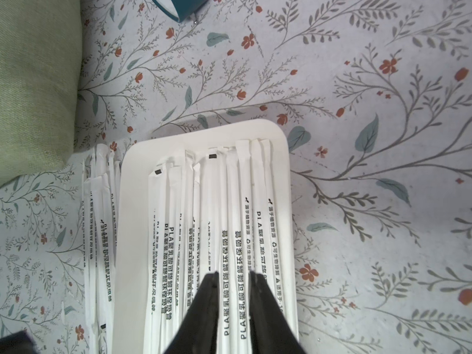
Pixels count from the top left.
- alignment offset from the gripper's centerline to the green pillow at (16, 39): 260 mm left; 115 mm up
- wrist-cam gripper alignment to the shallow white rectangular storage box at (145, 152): 103 mm left; 5 mm up
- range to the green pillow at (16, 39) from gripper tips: 354 mm
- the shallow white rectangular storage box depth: 231 mm
